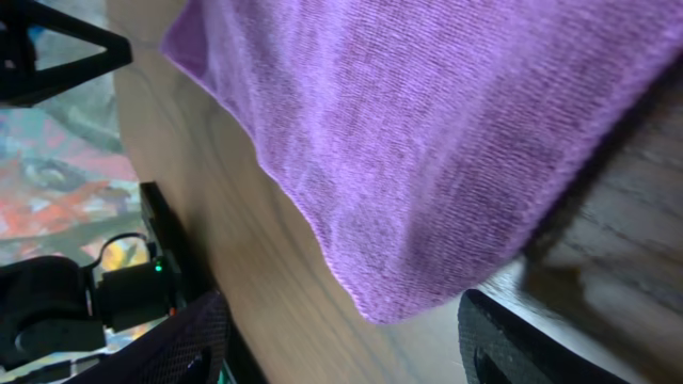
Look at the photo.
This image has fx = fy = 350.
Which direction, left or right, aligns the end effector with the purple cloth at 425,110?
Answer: right
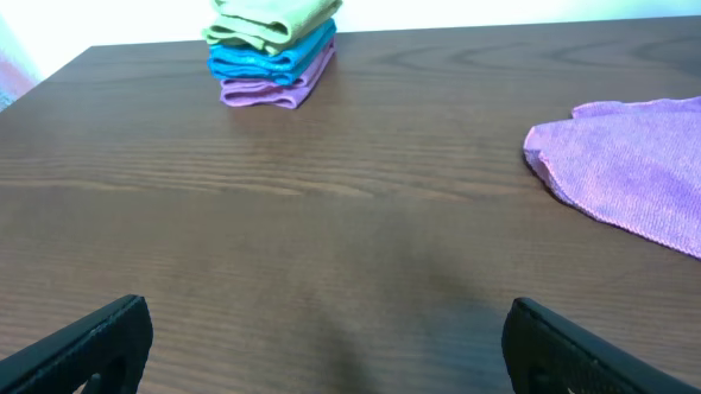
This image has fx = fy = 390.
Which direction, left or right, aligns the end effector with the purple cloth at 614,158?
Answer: right
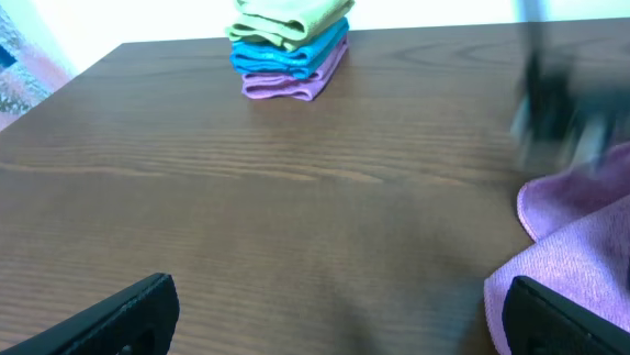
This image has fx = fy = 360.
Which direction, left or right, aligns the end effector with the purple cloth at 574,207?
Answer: right
